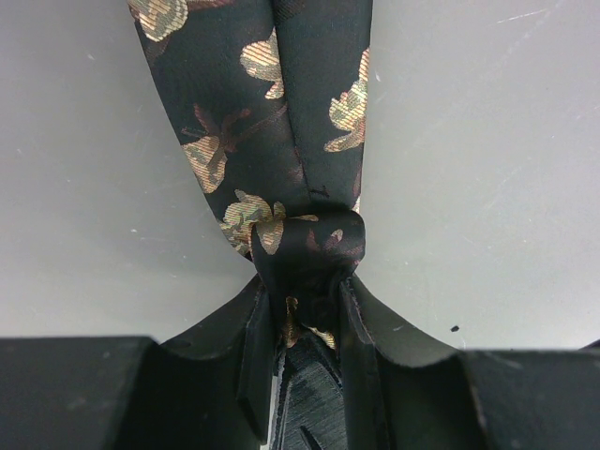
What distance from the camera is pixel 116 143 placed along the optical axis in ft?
0.363

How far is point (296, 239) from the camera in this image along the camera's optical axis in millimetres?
117

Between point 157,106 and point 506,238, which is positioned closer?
point 157,106

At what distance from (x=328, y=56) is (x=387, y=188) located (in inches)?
2.10

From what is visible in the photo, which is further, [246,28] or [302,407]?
[302,407]

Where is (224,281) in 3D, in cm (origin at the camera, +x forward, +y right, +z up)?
(15.3, -3.4, -2.3)

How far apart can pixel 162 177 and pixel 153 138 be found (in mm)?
14

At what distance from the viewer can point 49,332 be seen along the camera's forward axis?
6.49 inches

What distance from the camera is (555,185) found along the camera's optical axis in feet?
0.442

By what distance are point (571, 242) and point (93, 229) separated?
19.2 cm

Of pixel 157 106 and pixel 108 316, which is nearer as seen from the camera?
pixel 157 106

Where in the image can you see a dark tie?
(281, 112)

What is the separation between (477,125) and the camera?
117mm

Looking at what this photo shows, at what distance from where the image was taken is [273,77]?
92mm

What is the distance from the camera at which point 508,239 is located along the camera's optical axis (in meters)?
0.151

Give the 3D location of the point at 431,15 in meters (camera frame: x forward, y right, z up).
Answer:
(0.095, 0.033, 0.055)

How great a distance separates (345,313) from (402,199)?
5.3 cm

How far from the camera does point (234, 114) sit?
0.096 meters
